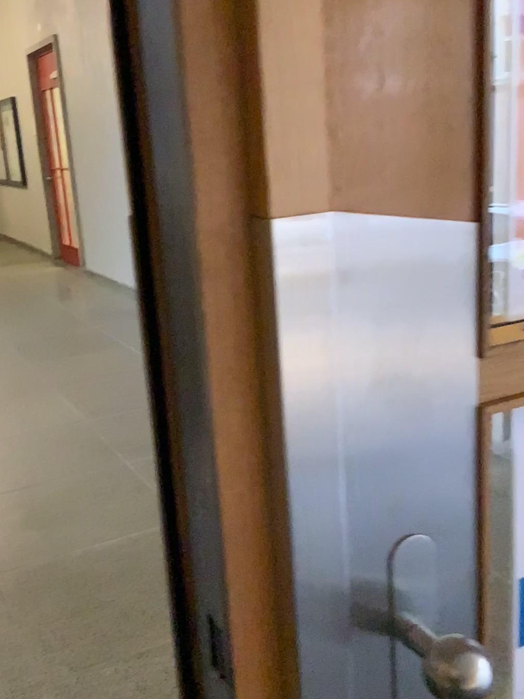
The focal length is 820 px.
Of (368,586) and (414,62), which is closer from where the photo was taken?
(414,62)

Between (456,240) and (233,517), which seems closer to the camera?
(233,517)

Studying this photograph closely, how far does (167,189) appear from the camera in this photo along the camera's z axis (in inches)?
20.1

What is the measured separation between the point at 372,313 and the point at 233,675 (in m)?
0.28

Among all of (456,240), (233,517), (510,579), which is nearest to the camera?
(233,517)

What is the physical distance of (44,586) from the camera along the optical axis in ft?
8.72

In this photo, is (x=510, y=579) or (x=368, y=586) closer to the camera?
(x=368, y=586)

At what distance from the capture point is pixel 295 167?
0.52 m

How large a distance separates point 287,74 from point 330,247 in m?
0.11

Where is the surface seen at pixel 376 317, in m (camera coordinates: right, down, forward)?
(0.08, -0.02, 0.58)

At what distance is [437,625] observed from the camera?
0.65 m

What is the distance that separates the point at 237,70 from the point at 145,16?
2.4 inches

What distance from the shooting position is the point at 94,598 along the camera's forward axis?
2569 mm

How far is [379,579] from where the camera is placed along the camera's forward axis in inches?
24.6

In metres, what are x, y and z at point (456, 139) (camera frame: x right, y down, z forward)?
(0.14, -0.15, 0.58)

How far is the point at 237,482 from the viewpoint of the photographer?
0.54m

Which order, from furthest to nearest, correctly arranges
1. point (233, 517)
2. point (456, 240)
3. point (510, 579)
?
point (510, 579), point (456, 240), point (233, 517)

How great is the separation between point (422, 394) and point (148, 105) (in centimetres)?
28

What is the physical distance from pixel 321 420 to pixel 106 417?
3.81 metres

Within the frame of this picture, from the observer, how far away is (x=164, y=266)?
53 cm

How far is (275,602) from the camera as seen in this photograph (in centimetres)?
58

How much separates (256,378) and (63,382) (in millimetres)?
4452

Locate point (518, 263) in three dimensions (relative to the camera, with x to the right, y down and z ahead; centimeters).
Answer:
(21, -7, 65)
